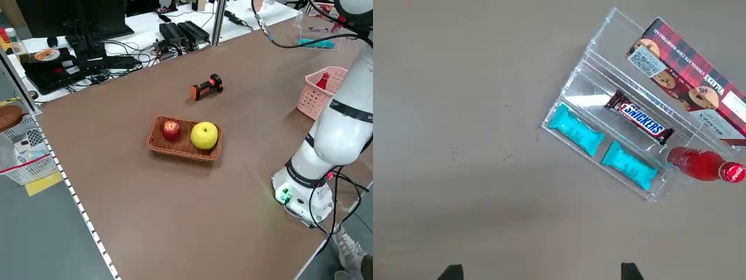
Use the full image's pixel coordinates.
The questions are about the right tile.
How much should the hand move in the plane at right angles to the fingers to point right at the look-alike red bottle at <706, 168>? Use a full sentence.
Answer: Move 9.3 in right and 1.0 in up to align with the look-alike red bottle at <706, 168>.
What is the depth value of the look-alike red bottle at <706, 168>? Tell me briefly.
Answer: Maybe 16.5 in.
